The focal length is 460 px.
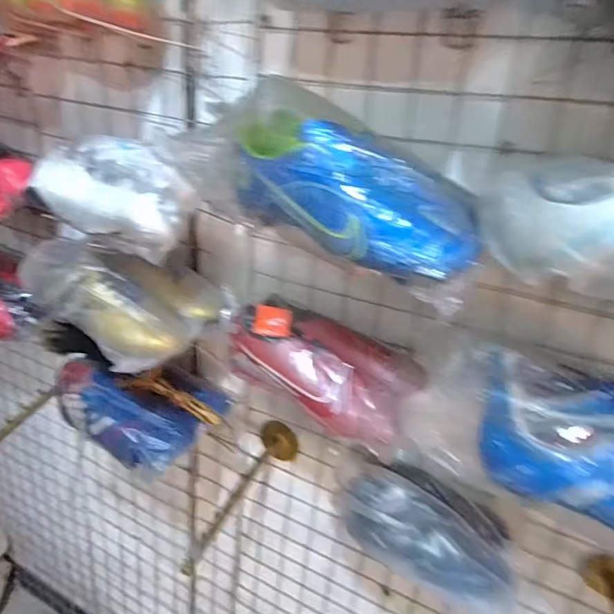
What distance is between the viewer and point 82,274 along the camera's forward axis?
585mm

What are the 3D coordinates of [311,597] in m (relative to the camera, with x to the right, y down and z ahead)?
(0.009, 0.566, 0.896)

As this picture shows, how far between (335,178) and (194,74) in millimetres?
331

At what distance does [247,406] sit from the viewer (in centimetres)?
79.4

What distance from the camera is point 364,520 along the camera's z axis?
1.860 feet

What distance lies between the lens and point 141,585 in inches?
46.05

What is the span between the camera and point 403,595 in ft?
2.570

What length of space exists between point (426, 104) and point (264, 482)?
0.678 metres

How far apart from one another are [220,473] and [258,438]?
0.172 metres

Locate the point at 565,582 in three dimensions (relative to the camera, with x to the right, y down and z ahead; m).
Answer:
(0.358, 0.381, 0.634)

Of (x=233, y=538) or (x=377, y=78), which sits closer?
(x=377, y=78)

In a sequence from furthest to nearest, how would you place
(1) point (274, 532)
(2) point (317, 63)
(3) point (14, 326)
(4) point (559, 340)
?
(1) point (274, 532) → (3) point (14, 326) → (2) point (317, 63) → (4) point (559, 340)

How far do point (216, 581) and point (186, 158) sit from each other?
0.930 m

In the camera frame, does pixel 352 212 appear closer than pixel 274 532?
Yes

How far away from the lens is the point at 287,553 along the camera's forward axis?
0.886 meters

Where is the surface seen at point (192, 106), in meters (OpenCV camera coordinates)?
(-0.157, -0.275, 0.630)

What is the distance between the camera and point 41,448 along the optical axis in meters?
1.159

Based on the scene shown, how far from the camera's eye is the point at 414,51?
0.492 metres

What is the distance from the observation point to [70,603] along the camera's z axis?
135.2 cm

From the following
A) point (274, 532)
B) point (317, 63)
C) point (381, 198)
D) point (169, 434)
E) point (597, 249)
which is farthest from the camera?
point (274, 532)

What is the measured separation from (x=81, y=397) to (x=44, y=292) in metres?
0.164

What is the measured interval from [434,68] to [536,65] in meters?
0.099

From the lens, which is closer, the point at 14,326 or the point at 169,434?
the point at 169,434
